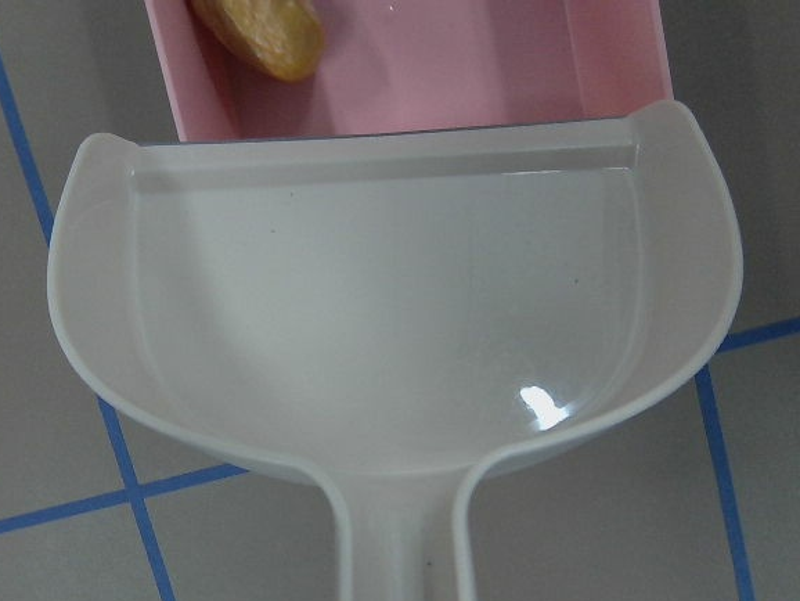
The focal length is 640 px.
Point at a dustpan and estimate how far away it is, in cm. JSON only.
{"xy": [385, 320], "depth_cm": 23.7}
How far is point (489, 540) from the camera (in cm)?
44.9
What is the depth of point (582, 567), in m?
0.448
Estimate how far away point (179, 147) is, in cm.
24.3
